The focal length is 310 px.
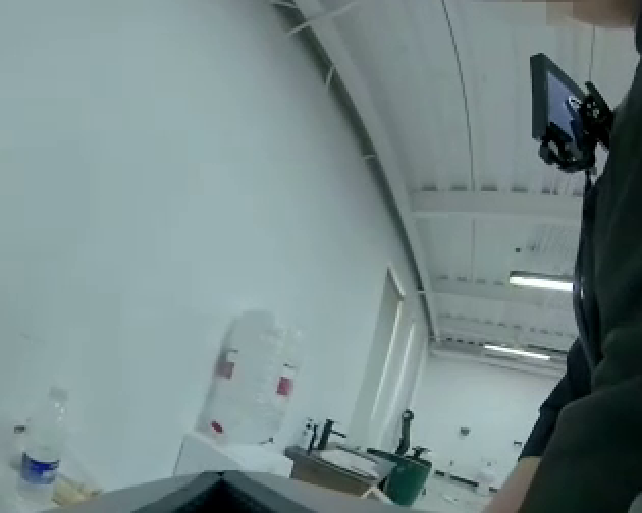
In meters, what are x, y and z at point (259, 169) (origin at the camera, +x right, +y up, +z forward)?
(-0.228, 0.348, 1.219)

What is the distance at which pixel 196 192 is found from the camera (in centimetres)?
92.2

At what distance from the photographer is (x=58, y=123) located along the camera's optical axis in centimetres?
52.9

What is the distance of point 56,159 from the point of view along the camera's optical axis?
52.7cm

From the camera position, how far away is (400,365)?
4063 mm

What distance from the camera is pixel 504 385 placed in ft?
14.706

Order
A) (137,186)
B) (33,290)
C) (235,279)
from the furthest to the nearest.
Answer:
(235,279), (137,186), (33,290)

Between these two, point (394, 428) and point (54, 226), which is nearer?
point (54, 226)

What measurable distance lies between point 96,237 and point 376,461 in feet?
6.561

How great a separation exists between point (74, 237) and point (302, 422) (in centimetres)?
151.1

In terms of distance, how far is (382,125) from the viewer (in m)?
2.132

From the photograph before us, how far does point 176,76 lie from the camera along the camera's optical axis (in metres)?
0.846

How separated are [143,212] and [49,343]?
42.2 centimetres

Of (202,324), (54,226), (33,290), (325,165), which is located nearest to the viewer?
(33,290)

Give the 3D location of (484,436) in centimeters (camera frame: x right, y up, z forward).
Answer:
(265.9, -254.9, 422.1)

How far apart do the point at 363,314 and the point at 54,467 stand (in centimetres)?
224.8

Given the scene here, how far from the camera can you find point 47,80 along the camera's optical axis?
501 millimetres

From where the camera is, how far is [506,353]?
4.639 meters

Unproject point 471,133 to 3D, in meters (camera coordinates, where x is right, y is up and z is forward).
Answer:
(1.074, 0.873, 2.210)

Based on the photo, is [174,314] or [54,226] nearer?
[54,226]

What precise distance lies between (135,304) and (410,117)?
85.46 inches

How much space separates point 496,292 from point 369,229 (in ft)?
8.430

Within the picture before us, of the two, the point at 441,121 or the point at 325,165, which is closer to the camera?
the point at 325,165
